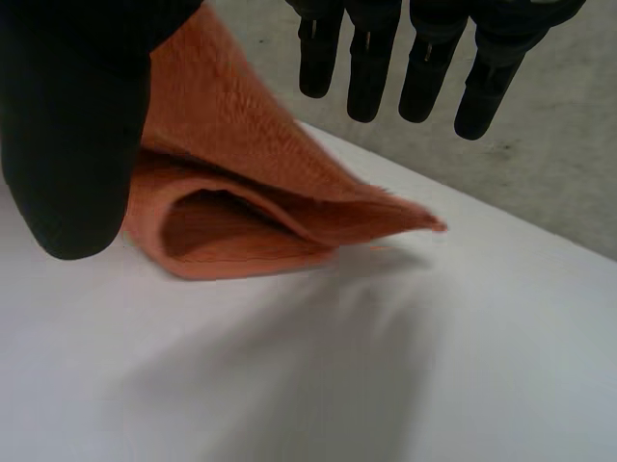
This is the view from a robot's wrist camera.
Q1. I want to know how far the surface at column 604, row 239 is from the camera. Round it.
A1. 0.46m.

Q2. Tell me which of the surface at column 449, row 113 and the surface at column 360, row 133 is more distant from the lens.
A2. The surface at column 360, row 133.

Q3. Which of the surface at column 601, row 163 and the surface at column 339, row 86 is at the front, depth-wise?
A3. The surface at column 601, row 163.

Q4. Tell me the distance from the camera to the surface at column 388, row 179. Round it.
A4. 0.50m.

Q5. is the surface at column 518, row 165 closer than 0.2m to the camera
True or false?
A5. False.

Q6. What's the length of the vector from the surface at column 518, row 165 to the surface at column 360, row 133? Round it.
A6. 0.23m.

